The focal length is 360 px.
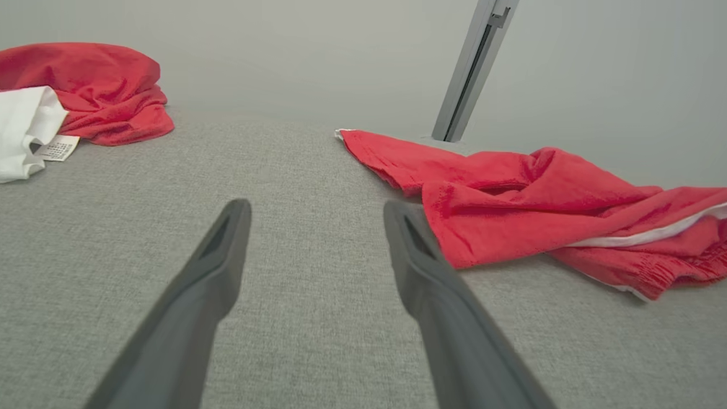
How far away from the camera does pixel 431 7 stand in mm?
611

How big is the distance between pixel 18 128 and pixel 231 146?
0.545 ft

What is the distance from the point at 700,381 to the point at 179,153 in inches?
15.79

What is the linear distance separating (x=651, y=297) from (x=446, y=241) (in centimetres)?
13.9

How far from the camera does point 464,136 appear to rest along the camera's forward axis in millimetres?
763

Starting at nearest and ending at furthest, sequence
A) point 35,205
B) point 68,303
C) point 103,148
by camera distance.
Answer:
point 68,303 → point 35,205 → point 103,148

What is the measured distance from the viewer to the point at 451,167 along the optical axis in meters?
0.302

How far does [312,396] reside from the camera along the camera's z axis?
0.540ft

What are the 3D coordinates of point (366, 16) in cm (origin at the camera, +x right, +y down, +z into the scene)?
(0.5, -33.4, 61.2)

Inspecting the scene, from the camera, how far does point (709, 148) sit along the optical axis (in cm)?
81.1

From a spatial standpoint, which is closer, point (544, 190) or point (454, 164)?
point (544, 190)

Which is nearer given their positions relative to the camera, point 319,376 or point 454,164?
point 319,376

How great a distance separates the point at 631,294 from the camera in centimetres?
26.4

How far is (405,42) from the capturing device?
64.2 centimetres

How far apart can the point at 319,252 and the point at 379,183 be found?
0.108 metres

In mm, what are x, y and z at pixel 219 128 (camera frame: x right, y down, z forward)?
(-154, -81, 361)

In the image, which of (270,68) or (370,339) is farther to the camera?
(270,68)

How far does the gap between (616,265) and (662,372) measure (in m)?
0.065

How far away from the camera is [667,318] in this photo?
0.253 meters

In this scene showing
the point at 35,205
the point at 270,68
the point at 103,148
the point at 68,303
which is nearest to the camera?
the point at 68,303

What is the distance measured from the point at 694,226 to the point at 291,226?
0.301 metres

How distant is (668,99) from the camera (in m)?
0.735

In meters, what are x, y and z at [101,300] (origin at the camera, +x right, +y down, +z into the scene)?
(-0.140, 0.052, 0.175)
